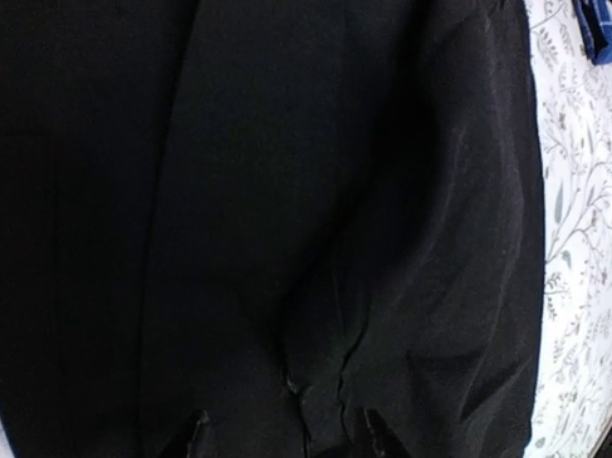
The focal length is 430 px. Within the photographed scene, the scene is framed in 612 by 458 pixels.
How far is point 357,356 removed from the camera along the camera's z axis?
0.13m

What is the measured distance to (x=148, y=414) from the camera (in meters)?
0.10

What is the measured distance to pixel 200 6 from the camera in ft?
0.31

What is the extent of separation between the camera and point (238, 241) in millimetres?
110

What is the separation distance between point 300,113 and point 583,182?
11.08 inches

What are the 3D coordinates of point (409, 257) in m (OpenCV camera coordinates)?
(0.028, 0.008, 0.113)

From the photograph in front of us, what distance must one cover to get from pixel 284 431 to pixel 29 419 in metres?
0.08

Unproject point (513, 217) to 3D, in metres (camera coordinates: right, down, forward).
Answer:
(0.078, -0.004, 0.148)

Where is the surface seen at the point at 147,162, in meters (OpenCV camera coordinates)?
(-0.038, -0.016, 0.097)

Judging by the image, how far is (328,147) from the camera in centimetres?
12.1

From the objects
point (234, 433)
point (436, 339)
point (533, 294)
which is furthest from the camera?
point (533, 294)

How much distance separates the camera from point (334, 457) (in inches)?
5.49

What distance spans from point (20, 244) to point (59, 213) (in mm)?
12

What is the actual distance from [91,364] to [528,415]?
0.835 feet

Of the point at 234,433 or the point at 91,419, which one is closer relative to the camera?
the point at 91,419

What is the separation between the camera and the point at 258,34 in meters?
0.10

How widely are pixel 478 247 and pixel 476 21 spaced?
0.08 m

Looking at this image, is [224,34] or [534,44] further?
[534,44]

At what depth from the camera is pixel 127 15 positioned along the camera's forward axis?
0.09 m

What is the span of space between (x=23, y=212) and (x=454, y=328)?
0.486 ft

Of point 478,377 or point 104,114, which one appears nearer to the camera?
point 104,114

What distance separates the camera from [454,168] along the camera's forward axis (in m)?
0.11

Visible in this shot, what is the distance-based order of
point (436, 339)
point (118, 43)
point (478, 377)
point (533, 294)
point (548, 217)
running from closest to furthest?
point (118, 43)
point (436, 339)
point (478, 377)
point (533, 294)
point (548, 217)
